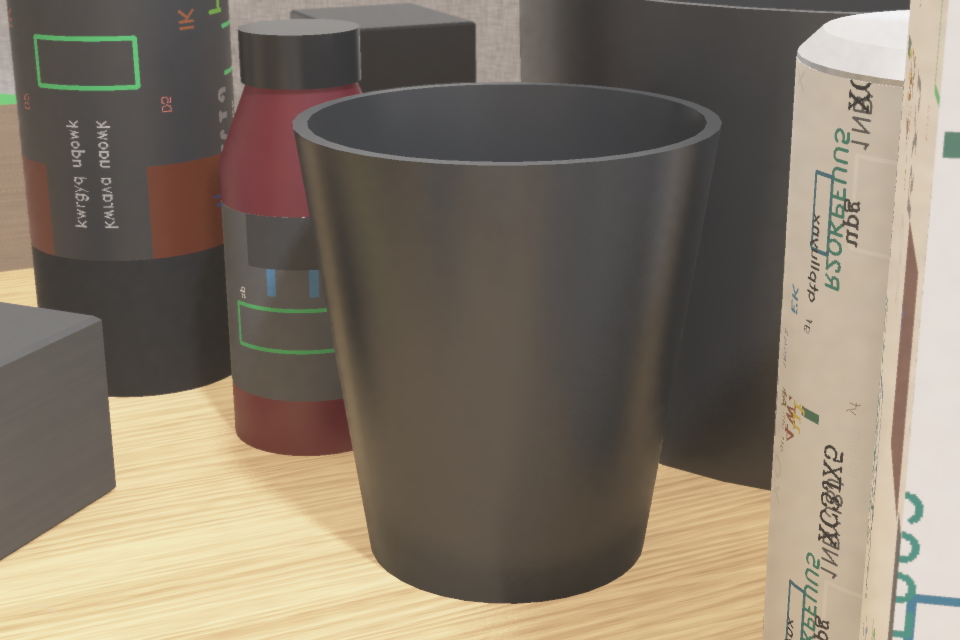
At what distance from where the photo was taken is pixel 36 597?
1.071 feet

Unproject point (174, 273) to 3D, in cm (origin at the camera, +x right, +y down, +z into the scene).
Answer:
(-8.5, -1.3, 43.0)

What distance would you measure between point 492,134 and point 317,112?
1.96 inches

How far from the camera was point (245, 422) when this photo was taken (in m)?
0.402

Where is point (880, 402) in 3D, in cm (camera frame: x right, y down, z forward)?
(6.1, 1.3, 23.8)

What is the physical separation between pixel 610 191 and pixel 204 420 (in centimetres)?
17.4

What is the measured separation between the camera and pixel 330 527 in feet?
1.173

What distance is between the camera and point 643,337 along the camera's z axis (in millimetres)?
307

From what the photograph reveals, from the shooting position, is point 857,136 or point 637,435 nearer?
point 857,136

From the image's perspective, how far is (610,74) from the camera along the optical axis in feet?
1.216

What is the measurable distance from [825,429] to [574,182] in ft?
0.209

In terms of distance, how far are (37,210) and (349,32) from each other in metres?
0.113

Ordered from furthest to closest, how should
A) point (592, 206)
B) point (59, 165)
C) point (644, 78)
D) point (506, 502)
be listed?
point (59, 165)
point (644, 78)
point (506, 502)
point (592, 206)

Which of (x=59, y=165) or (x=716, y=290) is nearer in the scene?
(x=716, y=290)

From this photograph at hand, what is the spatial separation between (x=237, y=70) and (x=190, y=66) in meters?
4.069

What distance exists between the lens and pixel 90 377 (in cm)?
36.2

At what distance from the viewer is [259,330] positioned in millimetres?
389

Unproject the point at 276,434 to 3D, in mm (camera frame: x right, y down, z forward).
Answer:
(-52, 29, 396)

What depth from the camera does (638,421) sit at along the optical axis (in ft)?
1.039

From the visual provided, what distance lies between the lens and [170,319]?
0.433 m

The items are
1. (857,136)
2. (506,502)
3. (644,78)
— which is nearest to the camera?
(857,136)

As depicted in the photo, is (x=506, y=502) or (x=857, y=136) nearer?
(x=857, y=136)

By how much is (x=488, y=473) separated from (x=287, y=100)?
11.7cm
